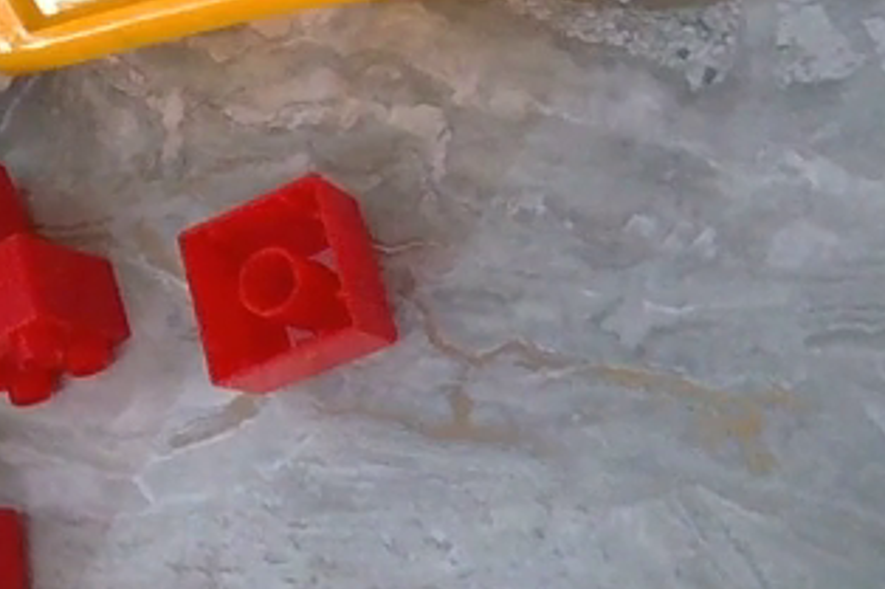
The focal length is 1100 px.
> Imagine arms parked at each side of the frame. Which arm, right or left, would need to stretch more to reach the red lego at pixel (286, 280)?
right
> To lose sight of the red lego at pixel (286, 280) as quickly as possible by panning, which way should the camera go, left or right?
right
